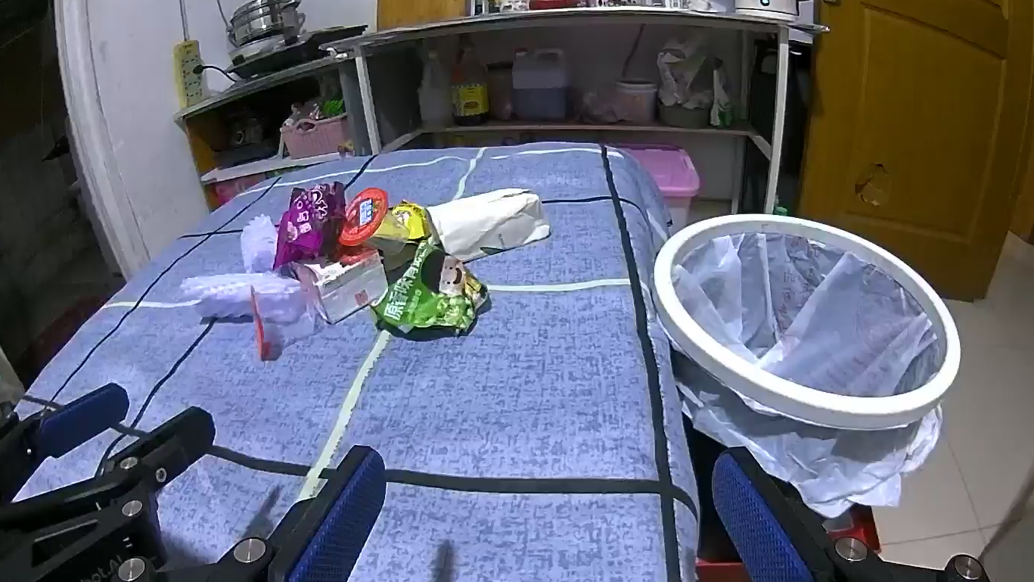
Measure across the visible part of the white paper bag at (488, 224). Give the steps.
Real span ≈ 4.5 cm
Edge pixels: (480, 193), (496, 249)
Span in pixels = √((496 - 480)² + (249 - 193)²) = 58 px
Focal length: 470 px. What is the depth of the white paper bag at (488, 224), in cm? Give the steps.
Distance = focal length × real span / span in pixels = 470 × 4.5 / 58 = 36.5 cm
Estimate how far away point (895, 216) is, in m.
1.032
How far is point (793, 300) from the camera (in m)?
0.411
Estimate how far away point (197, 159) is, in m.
1.160
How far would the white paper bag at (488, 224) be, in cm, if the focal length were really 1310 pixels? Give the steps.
Distance = focal length × real span / span in pixels = 1310 × 4.5 / 58 = 101.6 cm
